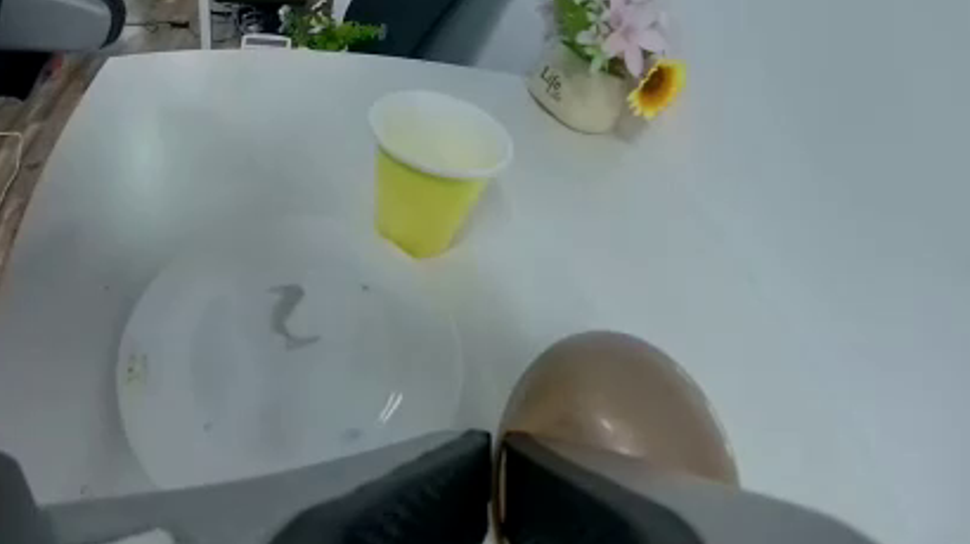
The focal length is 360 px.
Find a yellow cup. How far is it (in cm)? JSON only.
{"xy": [441, 145], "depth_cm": 19.9}
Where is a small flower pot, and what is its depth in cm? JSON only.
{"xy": [587, 100], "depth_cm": 40.2}
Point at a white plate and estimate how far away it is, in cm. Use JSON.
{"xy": [294, 344], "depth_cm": 14.5}
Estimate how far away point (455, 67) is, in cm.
42.6
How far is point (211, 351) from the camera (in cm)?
12.6
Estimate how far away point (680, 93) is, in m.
0.400
